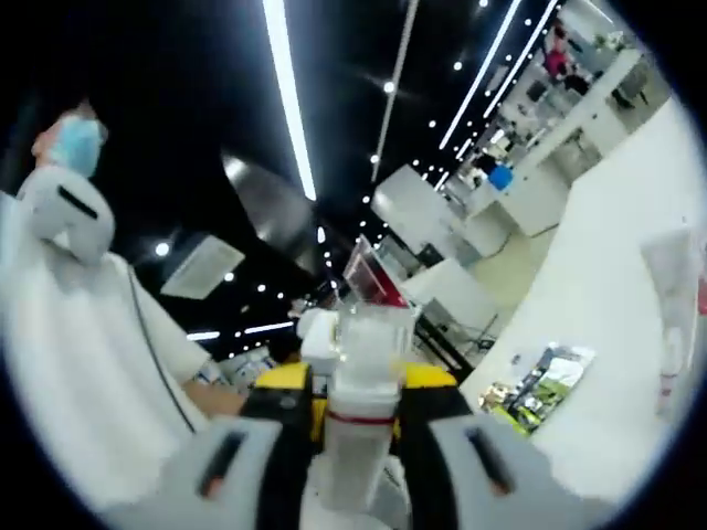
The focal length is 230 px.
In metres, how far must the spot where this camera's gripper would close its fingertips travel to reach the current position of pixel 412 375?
0.038

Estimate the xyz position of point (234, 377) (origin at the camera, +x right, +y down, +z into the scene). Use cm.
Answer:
(-302.9, 290.7, 474.3)

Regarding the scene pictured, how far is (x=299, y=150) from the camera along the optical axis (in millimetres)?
2140

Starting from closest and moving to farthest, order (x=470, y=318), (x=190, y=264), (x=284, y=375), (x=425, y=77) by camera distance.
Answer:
(x=284, y=375), (x=470, y=318), (x=190, y=264), (x=425, y=77)

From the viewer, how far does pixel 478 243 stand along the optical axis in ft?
10.448

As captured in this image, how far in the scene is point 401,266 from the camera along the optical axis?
5.672 m

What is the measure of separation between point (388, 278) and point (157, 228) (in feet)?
7.738

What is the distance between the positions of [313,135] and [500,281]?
113.25 inches

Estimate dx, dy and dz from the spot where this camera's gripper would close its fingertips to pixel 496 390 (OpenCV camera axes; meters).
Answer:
(0.256, 0.186, 0.197)

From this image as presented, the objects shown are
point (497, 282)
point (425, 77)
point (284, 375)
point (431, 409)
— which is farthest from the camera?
point (425, 77)

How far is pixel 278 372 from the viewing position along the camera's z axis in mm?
92

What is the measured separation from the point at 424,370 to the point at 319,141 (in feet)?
10.194

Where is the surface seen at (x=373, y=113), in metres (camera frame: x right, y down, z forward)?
(0.277, -2.158, 2.840)

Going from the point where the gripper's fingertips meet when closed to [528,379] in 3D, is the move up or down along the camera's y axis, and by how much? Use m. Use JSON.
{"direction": "down", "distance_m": 0.145}

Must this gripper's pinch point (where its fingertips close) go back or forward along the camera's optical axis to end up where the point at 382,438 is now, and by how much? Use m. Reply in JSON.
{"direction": "back", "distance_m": 0.047}

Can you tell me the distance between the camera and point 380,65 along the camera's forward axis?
2089 mm

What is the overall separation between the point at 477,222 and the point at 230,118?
3.460 m

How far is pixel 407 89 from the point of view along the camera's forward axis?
2.760 m

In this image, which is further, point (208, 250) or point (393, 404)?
point (208, 250)

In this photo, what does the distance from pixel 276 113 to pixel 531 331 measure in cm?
247.5

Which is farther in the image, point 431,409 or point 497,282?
point 497,282

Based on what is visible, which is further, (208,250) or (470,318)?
(208,250)

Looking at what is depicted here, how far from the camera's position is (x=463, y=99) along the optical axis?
12.330 feet

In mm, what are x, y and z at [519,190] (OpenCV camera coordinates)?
(1841, -801, 2008)

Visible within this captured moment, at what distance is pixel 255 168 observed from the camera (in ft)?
1.642

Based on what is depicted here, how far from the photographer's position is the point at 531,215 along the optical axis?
6.790 feet

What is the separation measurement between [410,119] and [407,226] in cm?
213.3
